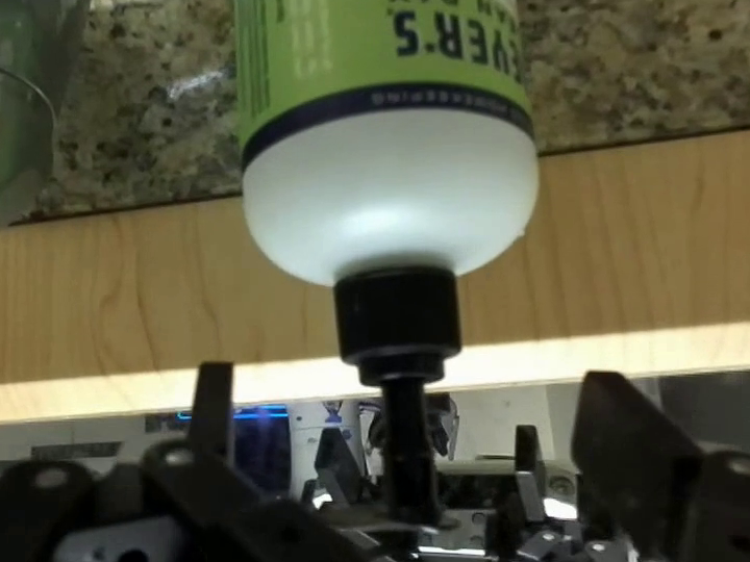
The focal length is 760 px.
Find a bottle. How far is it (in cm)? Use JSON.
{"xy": [383, 103], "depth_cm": 15.5}
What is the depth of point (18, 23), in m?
0.210
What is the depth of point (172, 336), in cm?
24.6
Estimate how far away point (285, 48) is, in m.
0.168
